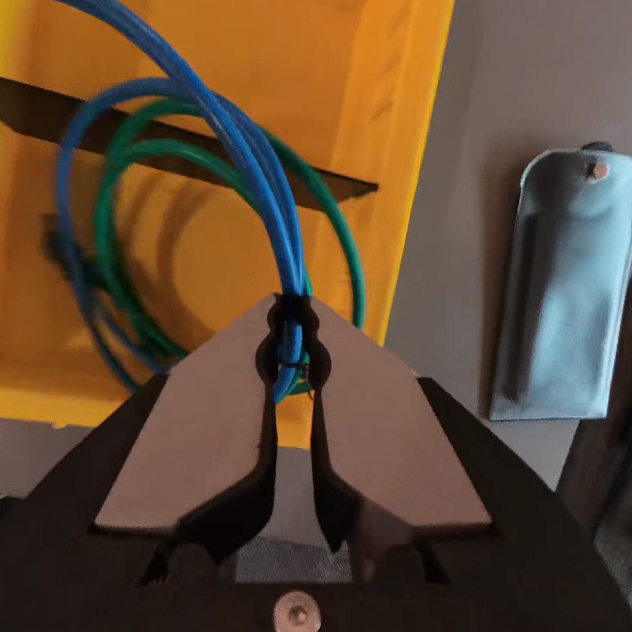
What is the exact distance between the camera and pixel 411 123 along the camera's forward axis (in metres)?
0.197

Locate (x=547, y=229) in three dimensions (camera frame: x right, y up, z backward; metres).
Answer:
(0.174, 0.064, -0.323)

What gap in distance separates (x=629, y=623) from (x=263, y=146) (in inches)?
5.32

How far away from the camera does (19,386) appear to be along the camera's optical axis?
0.201m

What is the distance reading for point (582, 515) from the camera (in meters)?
1.369

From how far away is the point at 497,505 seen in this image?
0.221 feet

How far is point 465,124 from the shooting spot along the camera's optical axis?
311 mm

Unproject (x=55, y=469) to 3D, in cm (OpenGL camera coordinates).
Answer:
(-4.7, -2.8, -6.8)

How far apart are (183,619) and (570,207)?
1.194 ft

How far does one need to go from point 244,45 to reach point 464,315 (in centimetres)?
24.0

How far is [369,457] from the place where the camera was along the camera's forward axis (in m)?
0.075

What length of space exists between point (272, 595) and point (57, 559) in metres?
0.033

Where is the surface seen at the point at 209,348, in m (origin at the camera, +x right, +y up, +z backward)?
(-0.028, -0.009, -0.103)

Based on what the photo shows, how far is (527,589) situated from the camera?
2.20 inches

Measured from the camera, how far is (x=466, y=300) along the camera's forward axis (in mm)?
321

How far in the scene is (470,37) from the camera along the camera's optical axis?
308 mm
